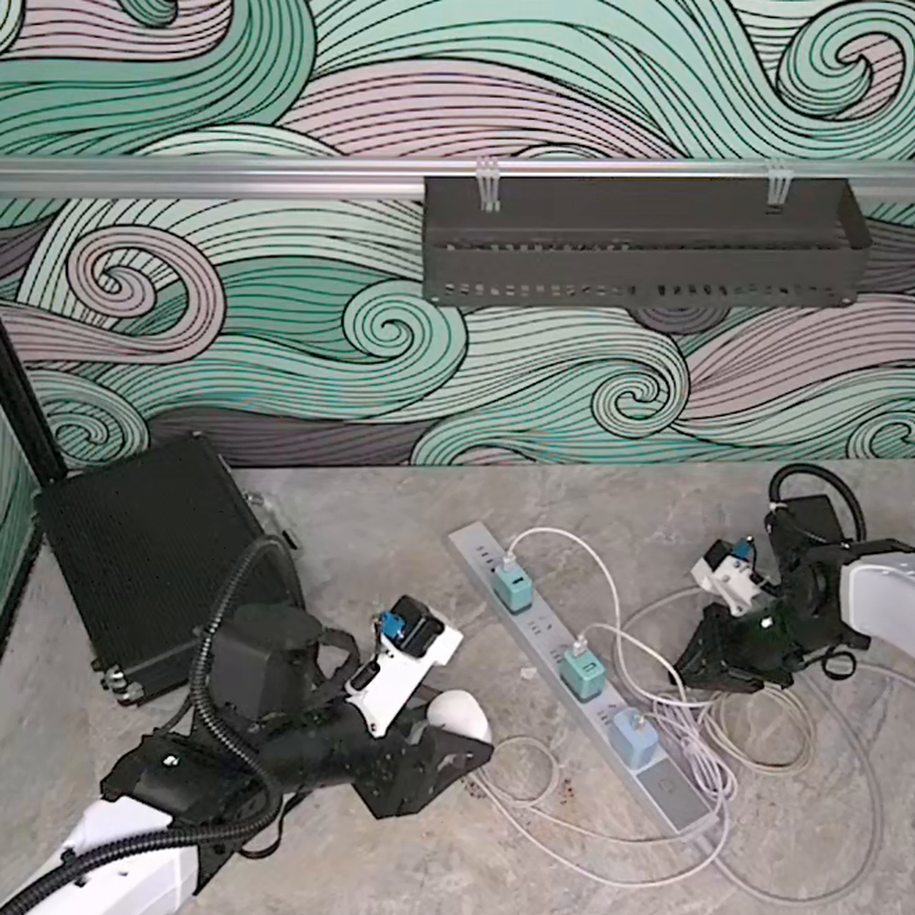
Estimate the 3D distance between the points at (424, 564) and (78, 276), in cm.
47.9
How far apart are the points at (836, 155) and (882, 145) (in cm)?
4.2
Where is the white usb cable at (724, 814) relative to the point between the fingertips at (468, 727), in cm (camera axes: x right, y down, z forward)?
23.0, 10.1, 13.4
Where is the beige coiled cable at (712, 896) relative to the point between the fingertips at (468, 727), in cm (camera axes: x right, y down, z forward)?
21.4, 16.9, 11.4
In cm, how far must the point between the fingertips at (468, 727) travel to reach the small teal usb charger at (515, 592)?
27.1
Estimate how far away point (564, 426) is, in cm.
122.8
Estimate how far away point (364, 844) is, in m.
0.932
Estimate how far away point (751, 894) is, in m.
0.896
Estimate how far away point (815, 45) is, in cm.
89.3
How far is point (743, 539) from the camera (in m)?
0.988
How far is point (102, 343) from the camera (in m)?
1.153
